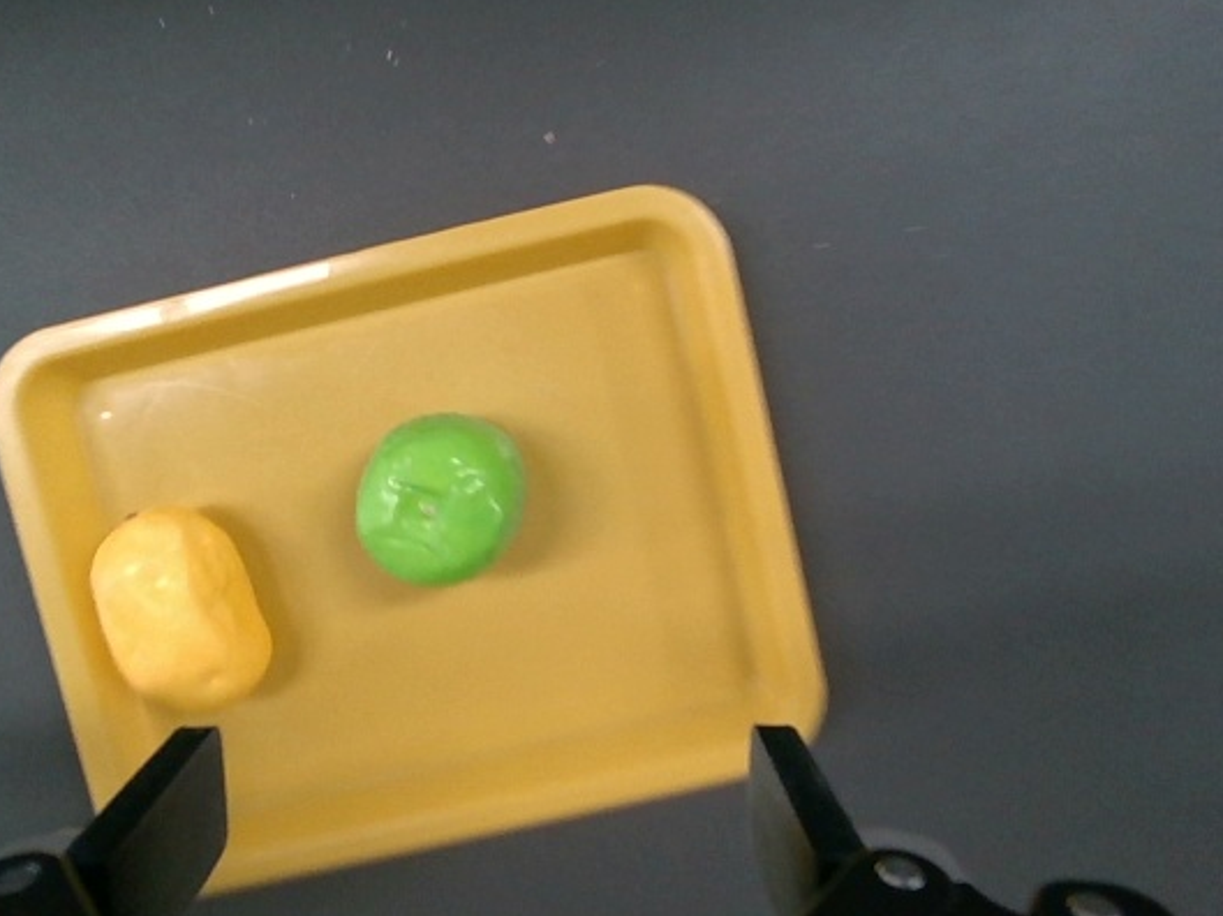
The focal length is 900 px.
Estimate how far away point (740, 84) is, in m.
0.407
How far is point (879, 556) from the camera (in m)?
0.422
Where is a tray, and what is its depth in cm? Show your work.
Location: (602, 671)
Endpoints: (341, 257), (476, 836)
Size in the image = sqrt((476 - 341)^2 + (836 - 257)^2) = 595 px
Actual size: about 26.5 cm
Depth = focal length * actual size / size in the image = 900 * 26.5 / 595 = 40.1 cm
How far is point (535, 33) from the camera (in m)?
0.406
